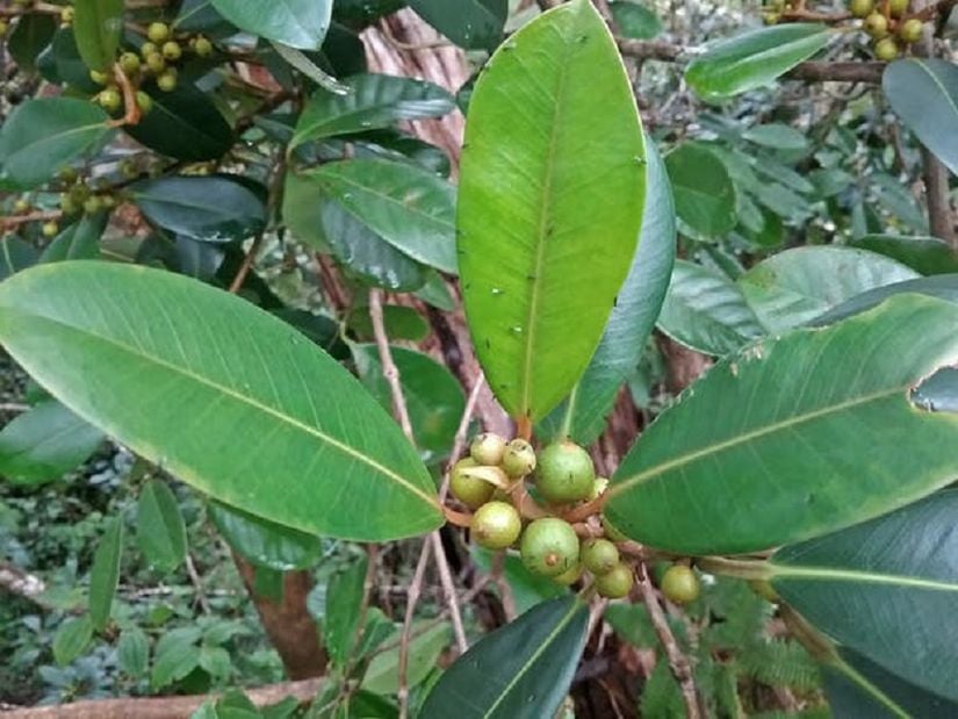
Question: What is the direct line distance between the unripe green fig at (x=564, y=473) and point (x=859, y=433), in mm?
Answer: 70

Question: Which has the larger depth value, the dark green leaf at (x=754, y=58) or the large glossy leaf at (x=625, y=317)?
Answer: dark green leaf

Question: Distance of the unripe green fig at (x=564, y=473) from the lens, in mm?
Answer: 358

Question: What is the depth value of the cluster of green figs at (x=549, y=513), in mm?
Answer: 365

